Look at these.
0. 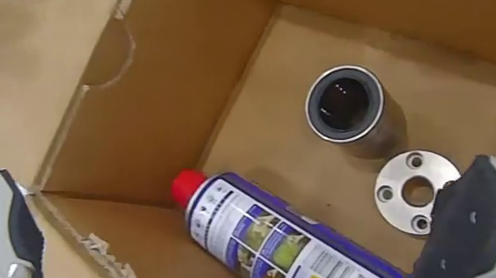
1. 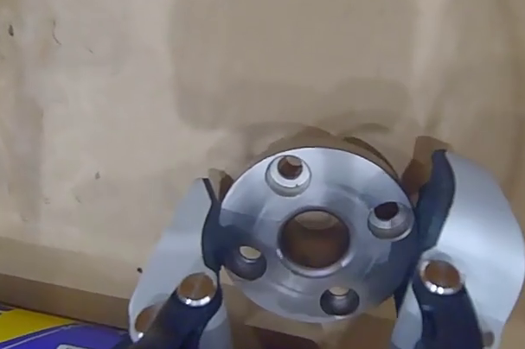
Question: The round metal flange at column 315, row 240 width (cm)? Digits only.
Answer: 4.7

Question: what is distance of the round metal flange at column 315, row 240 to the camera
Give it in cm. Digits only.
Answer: 11.4

